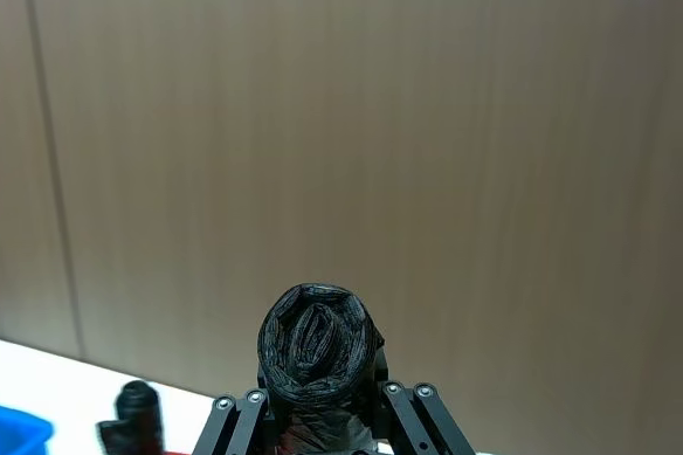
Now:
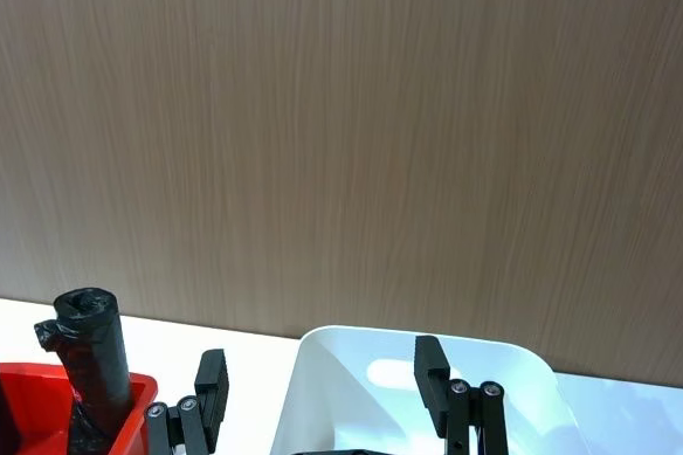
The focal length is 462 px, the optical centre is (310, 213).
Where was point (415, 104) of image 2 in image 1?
[567, 237]
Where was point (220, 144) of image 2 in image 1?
[368, 260]
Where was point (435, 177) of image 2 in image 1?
[586, 307]
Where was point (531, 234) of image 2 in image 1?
out of view
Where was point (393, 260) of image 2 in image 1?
[536, 386]
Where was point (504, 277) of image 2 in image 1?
[667, 419]
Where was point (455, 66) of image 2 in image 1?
[611, 204]
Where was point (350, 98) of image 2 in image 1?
[500, 228]
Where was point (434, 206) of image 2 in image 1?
[584, 336]
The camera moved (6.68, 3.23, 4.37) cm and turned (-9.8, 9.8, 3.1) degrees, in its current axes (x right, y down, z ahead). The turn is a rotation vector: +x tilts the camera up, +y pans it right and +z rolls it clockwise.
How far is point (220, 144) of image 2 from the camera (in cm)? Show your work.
Same point in image 1: (368, 260)
Lens distortion: small
Without the rotation = (368, 260) rotated by (9.8, -9.8, -3.1) degrees = (289, 180)
Shift in x = 289 - 220 = 69 px
Pixels from centre = 289 - 310 = -21 px
Depth = (focal length × move right - pixels from centre × move ahead) / shift = (462 × 6.68 - (-21) × 4.37) / 69 = (3086.16 - (-91.77)) / 69 = 3177.93 / 69 = 46.1 cm
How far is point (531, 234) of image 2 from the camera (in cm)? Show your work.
Same point in image 1: out of view, so can't triangulate
Depth by eye ≈ 43.7 cm
